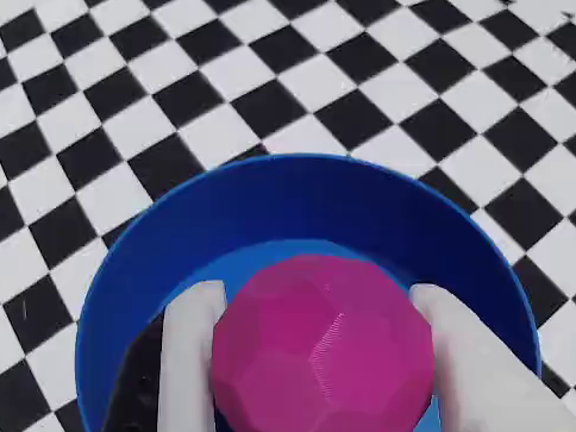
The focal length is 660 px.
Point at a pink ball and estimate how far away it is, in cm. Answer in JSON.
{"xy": [323, 365], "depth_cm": 8.3}
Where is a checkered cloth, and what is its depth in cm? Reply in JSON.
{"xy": [69, 112], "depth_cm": 21.2}
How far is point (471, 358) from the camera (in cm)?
9.1
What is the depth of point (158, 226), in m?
0.154
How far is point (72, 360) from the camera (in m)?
0.164
